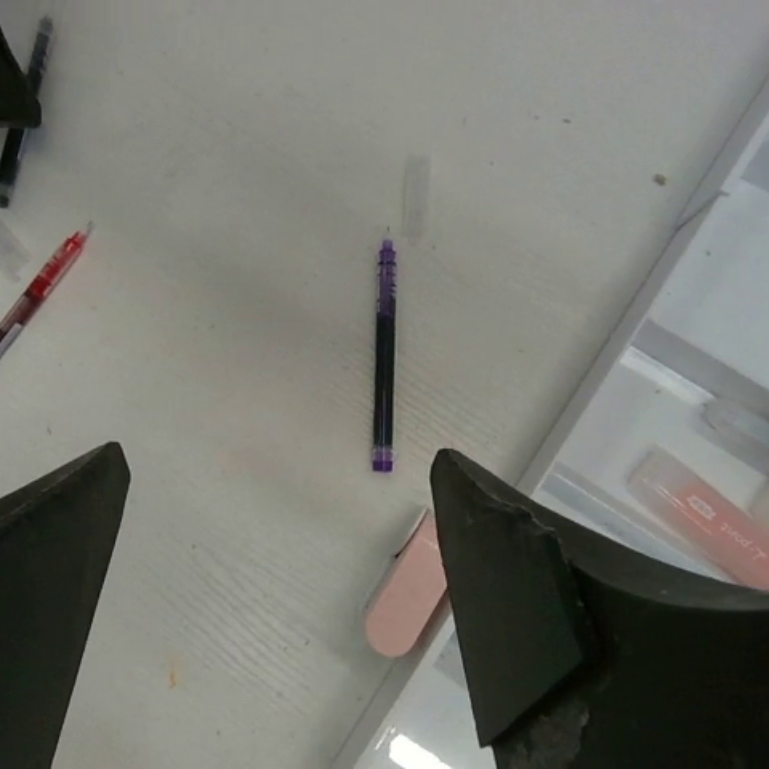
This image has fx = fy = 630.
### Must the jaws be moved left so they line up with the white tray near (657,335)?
no

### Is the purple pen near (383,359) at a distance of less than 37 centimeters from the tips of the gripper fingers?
yes

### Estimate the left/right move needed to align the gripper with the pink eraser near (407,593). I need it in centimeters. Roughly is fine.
Around 5 centimeters to the right.

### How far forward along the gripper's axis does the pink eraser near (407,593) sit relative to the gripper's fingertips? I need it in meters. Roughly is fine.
It's 0.02 meters.

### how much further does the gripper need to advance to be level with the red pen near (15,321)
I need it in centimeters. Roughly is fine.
About 15 centimeters.

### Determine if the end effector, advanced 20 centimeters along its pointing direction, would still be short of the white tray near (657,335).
no

